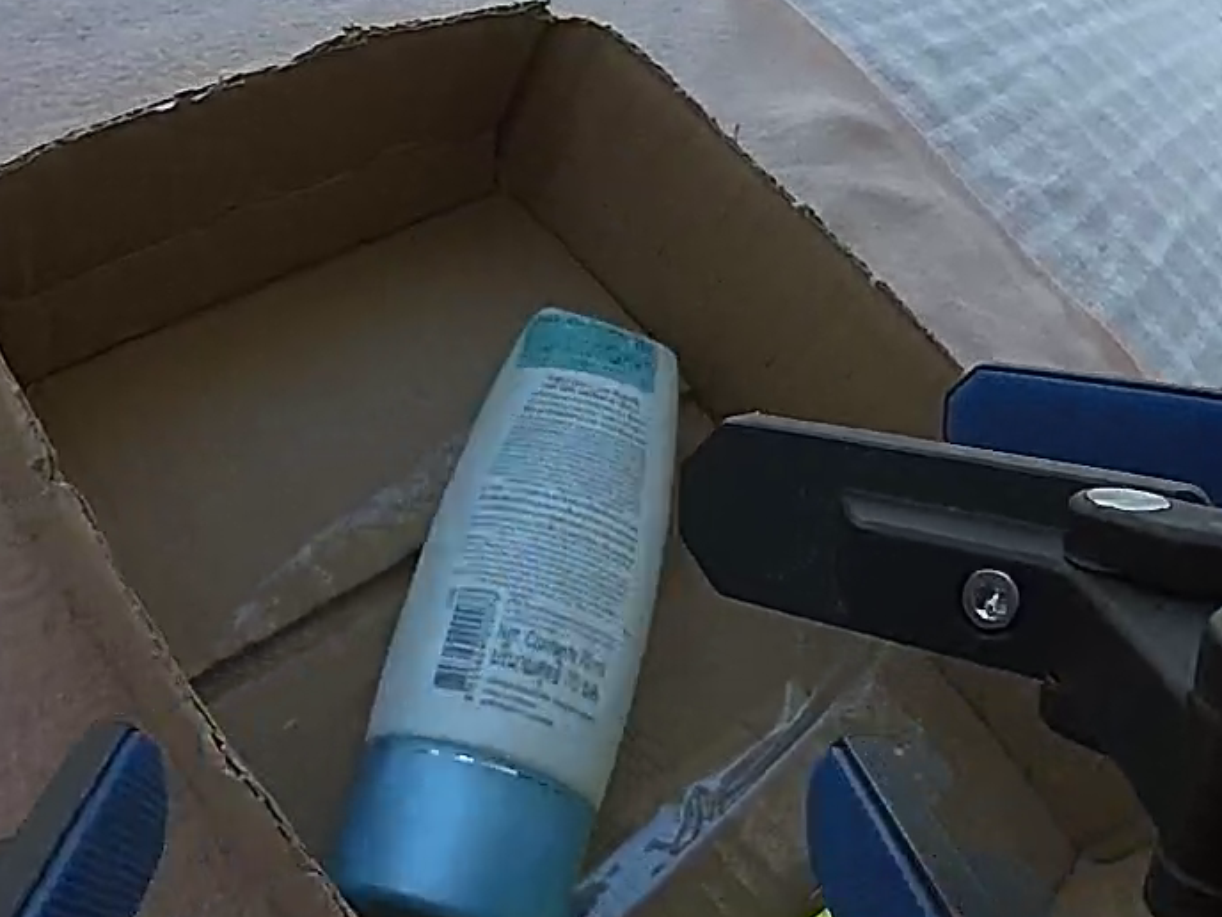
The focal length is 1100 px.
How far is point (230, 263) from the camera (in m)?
0.250
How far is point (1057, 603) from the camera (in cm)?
7.9
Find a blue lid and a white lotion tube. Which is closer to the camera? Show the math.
Blue lid: pixel (476, 843), depth ≈ 17.5 cm
White lotion tube: pixel (535, 585), depth ≈ 20.8 cm
Depths: 17.5 < 20.8
Closer to the camera: blue lid
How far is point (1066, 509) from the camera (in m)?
0.080
